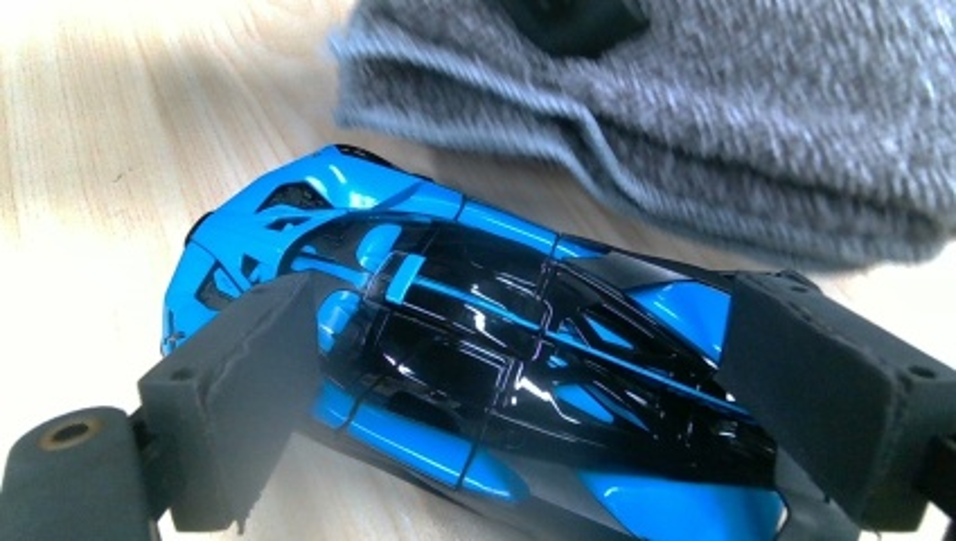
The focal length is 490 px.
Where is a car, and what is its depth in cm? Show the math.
Location: (519, 352)
Opposite edges: (184, 254), (774, 451)
Size in pixels = √((774 − 184)² + (451 − 254)²) = 622 px
Physical size ≈ 12.3 cm
Distance = focal length × physical size / size in pixels = 490 × 12.3 / 622 = 9.7 cm
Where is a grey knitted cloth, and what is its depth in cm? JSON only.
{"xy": [754, 125], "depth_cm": 10.4}
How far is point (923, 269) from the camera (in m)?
0.144
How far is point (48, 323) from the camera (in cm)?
12.7
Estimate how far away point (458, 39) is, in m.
0.117
